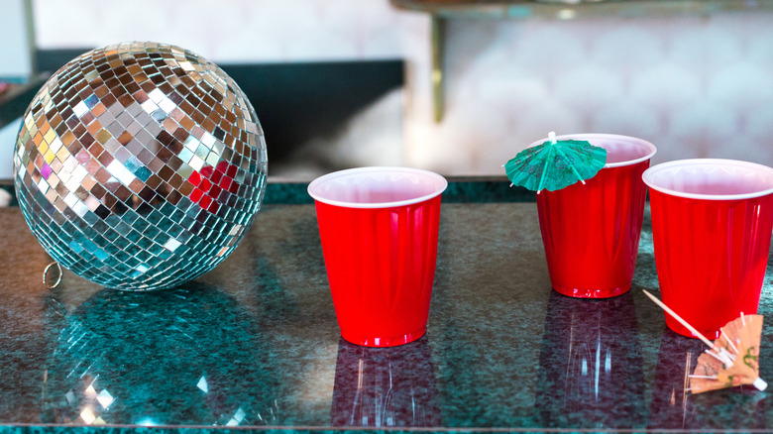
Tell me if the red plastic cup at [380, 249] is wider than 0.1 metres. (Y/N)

N

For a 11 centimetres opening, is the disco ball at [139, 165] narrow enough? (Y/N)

N

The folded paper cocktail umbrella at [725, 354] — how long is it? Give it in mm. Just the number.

101

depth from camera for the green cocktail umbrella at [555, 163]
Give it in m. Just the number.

0.862

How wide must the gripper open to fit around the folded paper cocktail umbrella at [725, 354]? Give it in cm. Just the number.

6.0

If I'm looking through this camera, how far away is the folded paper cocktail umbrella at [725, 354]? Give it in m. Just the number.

0.789

